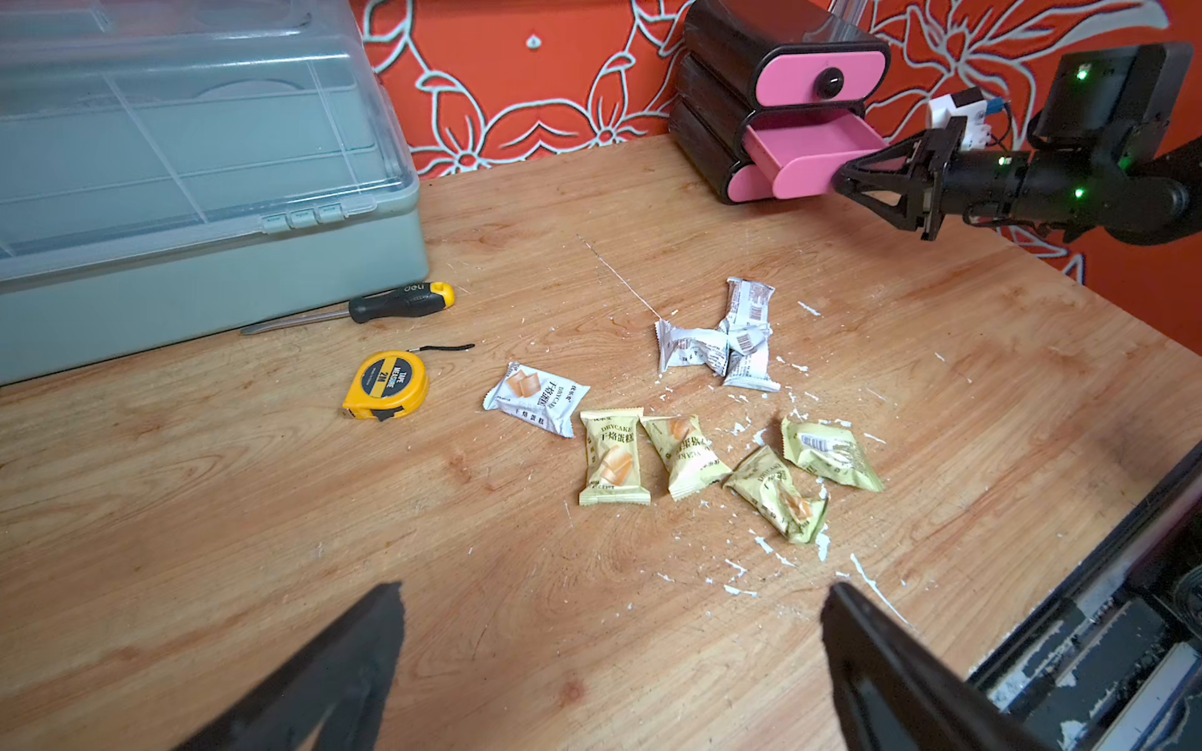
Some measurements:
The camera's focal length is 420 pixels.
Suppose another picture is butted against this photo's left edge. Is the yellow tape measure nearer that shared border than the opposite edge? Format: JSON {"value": "yes"}
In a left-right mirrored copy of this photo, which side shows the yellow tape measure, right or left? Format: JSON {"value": "right"}
